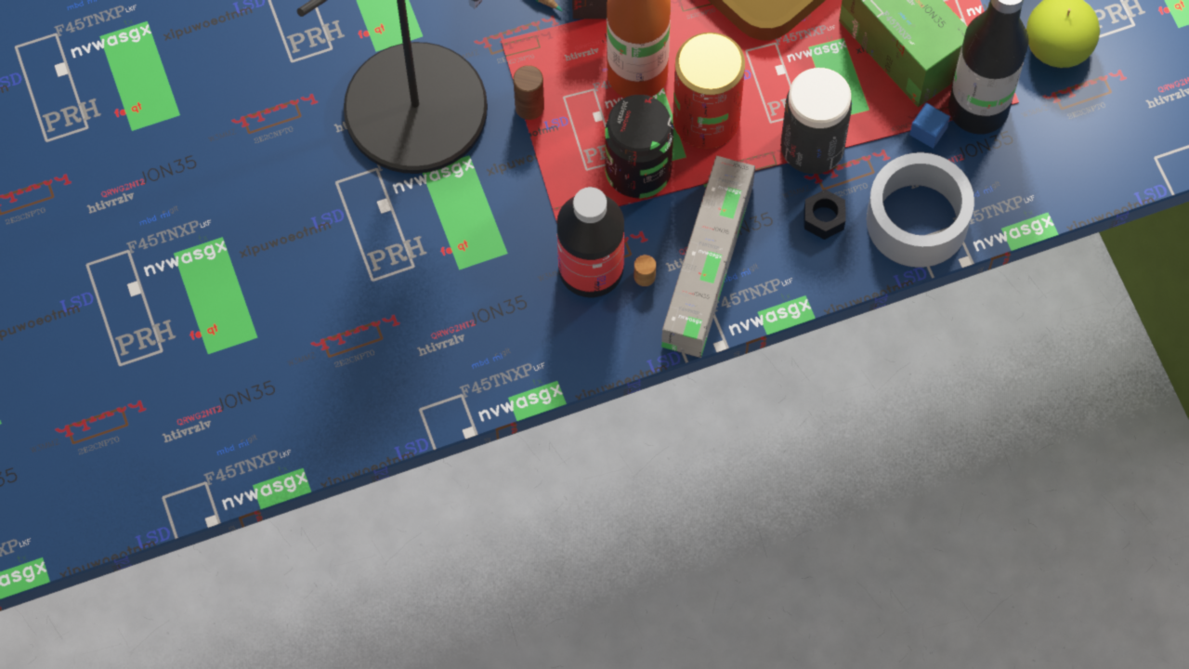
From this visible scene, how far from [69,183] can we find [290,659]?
2.971 feet

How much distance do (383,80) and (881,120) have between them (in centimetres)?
48.9

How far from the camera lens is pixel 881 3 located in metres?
2.74

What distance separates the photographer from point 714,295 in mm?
2660

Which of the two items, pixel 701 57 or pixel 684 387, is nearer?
pixel 701 57

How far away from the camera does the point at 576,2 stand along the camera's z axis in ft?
9.15

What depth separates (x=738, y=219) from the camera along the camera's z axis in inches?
105.89

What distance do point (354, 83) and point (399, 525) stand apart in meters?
0.89

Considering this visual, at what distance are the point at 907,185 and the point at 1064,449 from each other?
2.999 feet

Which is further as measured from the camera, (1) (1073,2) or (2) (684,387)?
(2) (684,387)

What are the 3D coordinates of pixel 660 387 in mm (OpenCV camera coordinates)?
(84, 68, 3603)

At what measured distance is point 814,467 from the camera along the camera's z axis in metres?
3.56

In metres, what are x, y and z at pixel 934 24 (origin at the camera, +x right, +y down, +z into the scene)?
(0.327, -0.298, 2.730)

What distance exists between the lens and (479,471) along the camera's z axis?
3561 mm

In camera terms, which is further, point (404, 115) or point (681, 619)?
point (681, 619)

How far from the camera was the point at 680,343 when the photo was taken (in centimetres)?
266.4

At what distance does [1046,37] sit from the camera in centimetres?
275.2
